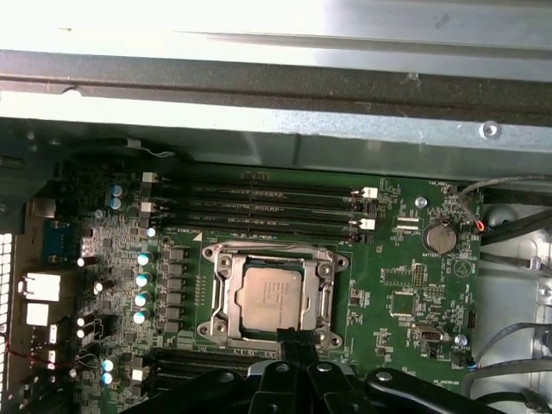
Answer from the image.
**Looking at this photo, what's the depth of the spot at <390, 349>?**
0.240 meters.

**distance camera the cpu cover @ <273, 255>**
0.240 meters.

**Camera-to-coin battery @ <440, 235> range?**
0.232 meters.

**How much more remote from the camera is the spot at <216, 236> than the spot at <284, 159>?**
0.033 meters.

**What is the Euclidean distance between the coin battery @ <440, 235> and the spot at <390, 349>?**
0.088 meters.

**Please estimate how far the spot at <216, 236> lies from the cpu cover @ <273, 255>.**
0.043 meters.

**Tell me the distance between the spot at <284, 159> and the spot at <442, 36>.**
0.165 meters.

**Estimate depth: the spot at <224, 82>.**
0.092 meters.

